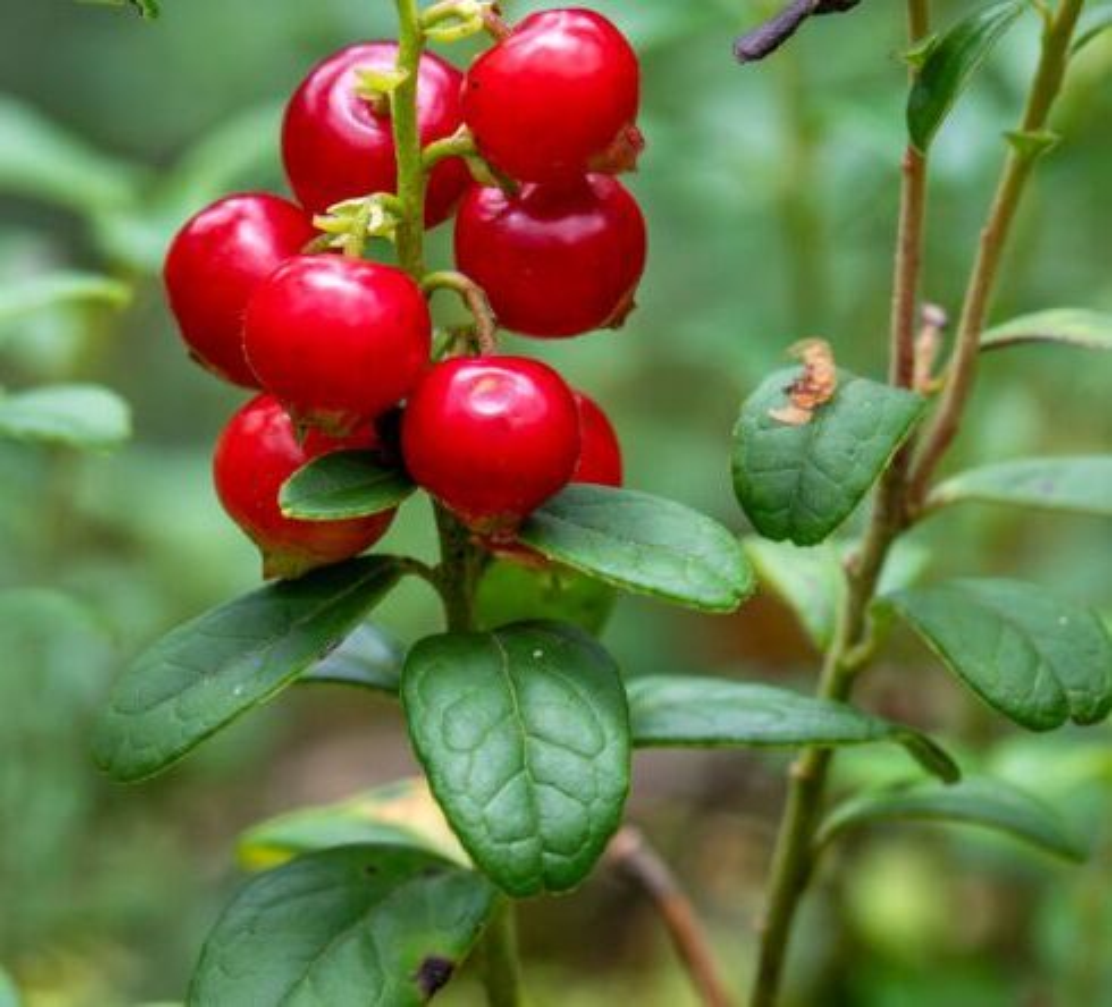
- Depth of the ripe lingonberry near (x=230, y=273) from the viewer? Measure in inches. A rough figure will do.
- around 5 inches
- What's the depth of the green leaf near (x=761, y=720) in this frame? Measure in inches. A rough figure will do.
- around 6 inches
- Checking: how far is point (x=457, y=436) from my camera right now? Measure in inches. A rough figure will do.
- around 5 inches
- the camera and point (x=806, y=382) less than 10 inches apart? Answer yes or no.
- yes
